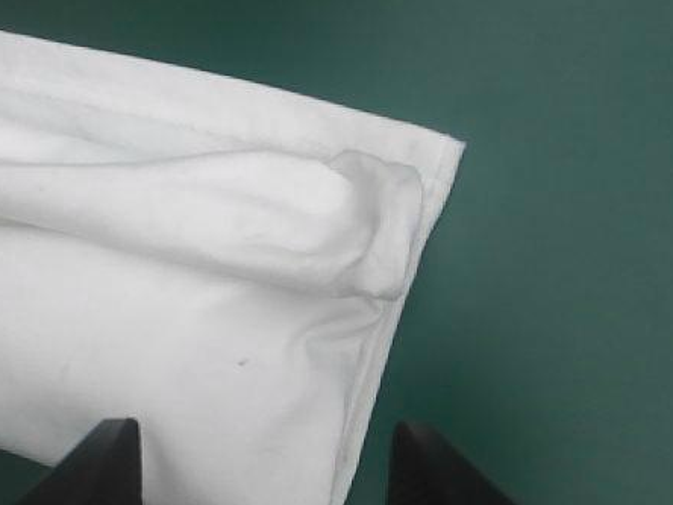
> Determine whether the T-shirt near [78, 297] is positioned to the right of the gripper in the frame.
no
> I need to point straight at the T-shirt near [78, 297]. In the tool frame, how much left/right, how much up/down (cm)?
6.1 cm left, then 2.2 cm down
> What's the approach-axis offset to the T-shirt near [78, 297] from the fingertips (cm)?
about 12.9 cm
